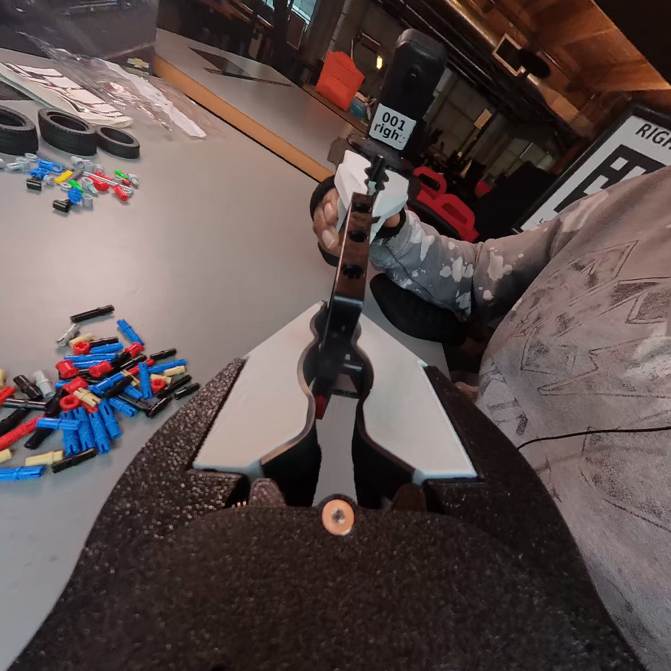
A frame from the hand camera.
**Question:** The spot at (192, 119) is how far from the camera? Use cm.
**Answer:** 48.2

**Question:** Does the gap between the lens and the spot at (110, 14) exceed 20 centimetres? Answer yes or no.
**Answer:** yes

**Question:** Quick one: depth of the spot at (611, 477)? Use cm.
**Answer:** 18.9

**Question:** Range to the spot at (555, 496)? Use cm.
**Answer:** 21.2

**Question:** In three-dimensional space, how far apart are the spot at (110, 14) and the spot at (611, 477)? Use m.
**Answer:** 0.807

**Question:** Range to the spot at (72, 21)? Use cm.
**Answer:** 38.9

